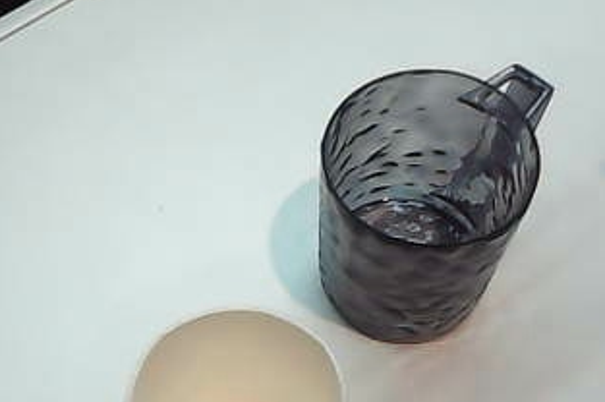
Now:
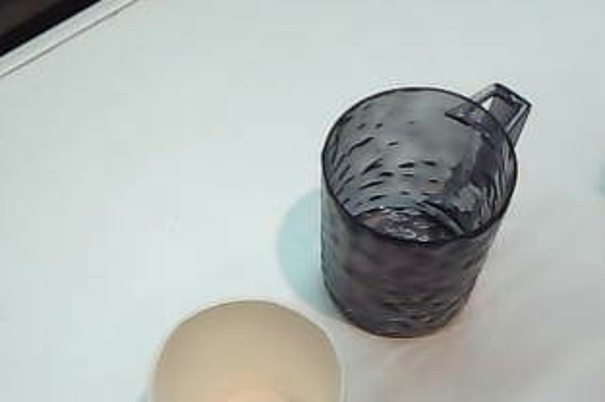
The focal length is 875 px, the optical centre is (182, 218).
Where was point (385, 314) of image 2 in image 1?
[389, 319]
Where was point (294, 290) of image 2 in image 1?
[288, 292]
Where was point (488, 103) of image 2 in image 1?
[505, 86]
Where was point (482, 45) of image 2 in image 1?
[495, 22]
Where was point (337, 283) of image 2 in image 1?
[336, 284]
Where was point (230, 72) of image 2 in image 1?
[222, 51]
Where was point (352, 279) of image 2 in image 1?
[353, 282]
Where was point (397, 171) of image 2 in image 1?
[402, 160]
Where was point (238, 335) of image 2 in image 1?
[226, 346]
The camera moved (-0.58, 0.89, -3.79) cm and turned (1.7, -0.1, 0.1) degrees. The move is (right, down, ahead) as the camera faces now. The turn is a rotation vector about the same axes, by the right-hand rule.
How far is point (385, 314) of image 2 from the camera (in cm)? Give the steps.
Same point in image 1: (389, 319)
Lens distortion: small
With the camera's turn undone = (389, 319) rotated by (-1.7, 0.1, -0.1) degrees = (392, 345)
Disparity in y = 345 - 314 = 31 px
Pixels from centre = 345 - 218 = 127 px
Depth = (focal length * move down - pixels from centre * move ahead) / disparity = (875 * 0.89 - 127 * (-3.79)) / 31 = (778.75 - (-481.33)) / 31 = 1260.08 / 31 = 40.6 cm
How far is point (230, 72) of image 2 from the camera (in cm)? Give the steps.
Same point in image 1: (222, 51)
Lens distortion: small
With the camera's turn undone = (222, 51) rotated by (-1.7, 0.1, -0.1) degrees = (223, 78)
Disparity in x = 223 - 230 = -7 px, too small to triangulate
Depth: about 51.5 cm
